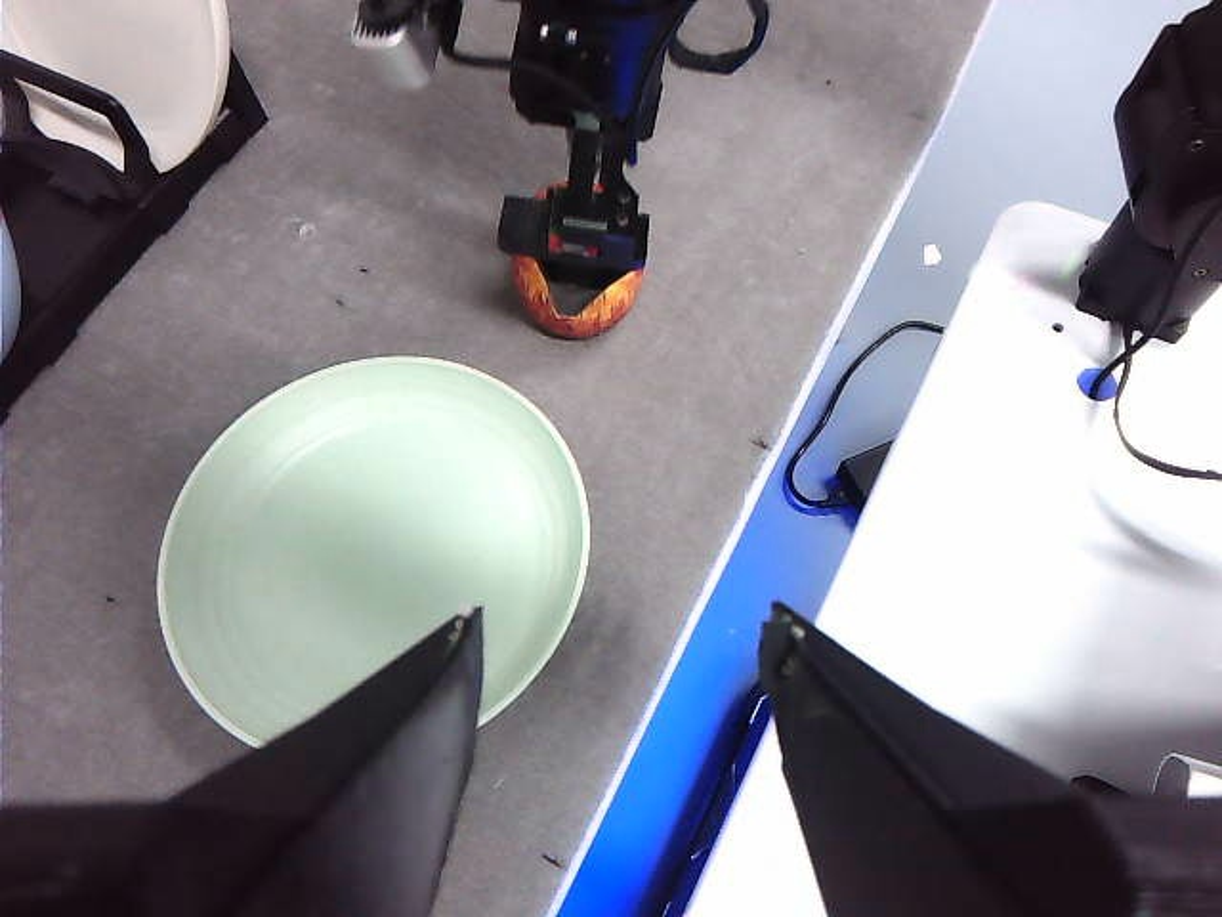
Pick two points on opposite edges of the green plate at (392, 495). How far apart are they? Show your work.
Physical size ~ 20.0 cm
Edges: (159, 566), (589, 525)
Size in pixels = sqrt((589 - 159)**2 + (566 - 525)**2) = 432 px
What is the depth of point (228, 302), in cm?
49.5
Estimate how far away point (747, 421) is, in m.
0.460
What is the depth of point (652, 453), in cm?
45.4
